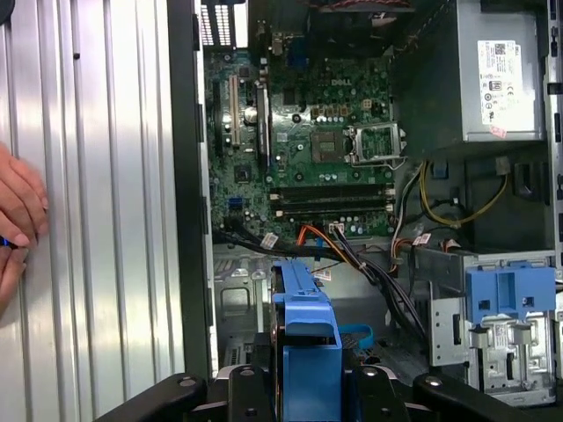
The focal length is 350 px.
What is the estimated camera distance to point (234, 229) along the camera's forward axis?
0.392m

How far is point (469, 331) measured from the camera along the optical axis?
0.317 metres

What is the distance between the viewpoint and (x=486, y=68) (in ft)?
1.056

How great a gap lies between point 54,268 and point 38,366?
4.94 inches

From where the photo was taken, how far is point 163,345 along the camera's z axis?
1.479ft

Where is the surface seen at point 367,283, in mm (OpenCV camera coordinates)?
(119, 92, 477)

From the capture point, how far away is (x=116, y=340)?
0.447 meters

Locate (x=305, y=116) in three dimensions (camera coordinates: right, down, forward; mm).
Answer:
(33, -129, 451)

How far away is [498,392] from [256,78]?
42.9cm

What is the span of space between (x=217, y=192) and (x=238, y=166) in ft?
0.140

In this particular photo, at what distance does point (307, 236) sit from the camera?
1.389ft

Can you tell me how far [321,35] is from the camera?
0.355 metres

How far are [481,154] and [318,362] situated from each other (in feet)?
1.227

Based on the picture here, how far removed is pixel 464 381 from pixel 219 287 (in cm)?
29.0

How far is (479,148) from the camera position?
1.168 feet

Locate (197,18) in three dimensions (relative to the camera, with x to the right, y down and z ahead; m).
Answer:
(-0.069, -0.164, 0.288)

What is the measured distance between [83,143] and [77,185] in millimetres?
55

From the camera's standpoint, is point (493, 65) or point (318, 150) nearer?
point (493, 65)

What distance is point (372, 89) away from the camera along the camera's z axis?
1.501 feet

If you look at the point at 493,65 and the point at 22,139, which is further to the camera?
the point at 22,139

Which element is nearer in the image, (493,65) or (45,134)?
(493,65)
